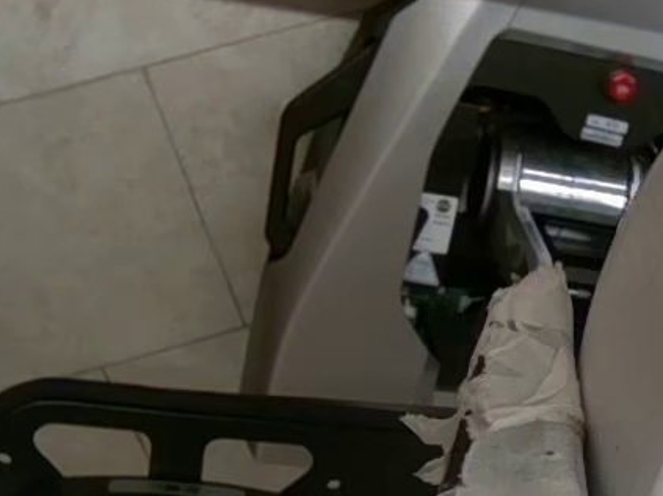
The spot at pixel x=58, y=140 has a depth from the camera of 1.202 m.
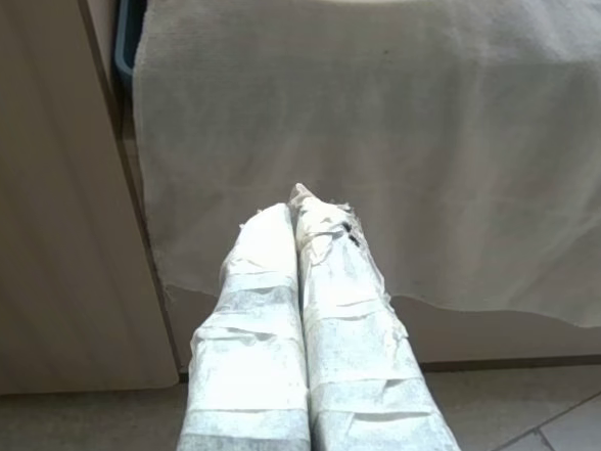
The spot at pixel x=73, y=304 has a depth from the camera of 0.507 m.
